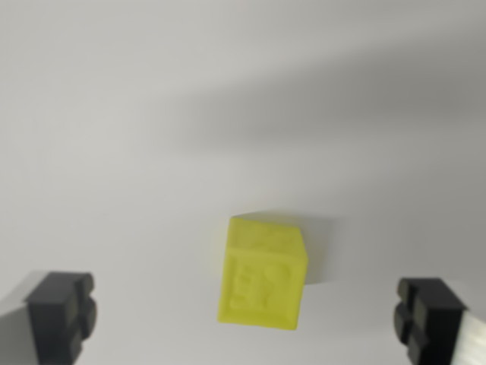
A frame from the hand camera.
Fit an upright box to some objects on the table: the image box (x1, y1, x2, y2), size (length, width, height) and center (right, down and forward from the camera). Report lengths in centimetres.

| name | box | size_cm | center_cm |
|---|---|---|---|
| yellow cube | [218, 217, 308, 329] | [5.8, 5.3, 5.4] | [1.4, 6.2, 27.5] |

